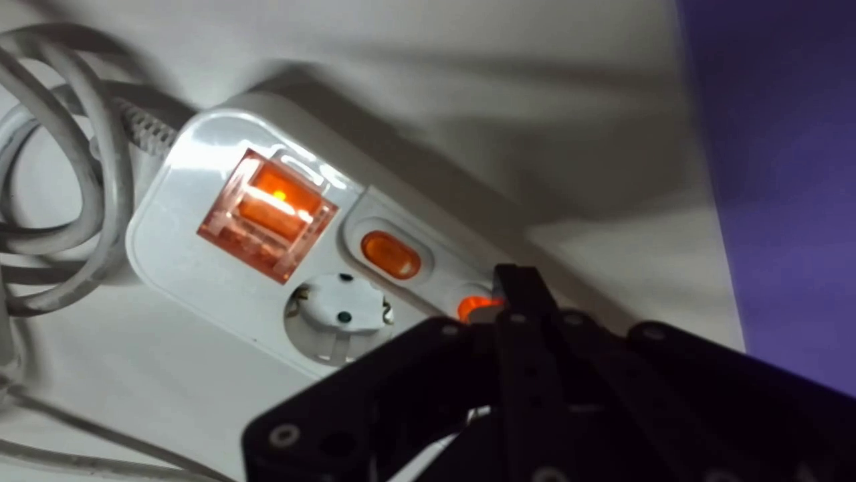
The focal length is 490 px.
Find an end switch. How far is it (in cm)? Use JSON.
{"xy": [391, 255], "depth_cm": 16.7}
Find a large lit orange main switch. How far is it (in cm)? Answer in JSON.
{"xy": [267, 214], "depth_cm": 15.9}
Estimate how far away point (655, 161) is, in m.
0.196
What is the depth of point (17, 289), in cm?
20.8
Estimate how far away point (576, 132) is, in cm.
19.1
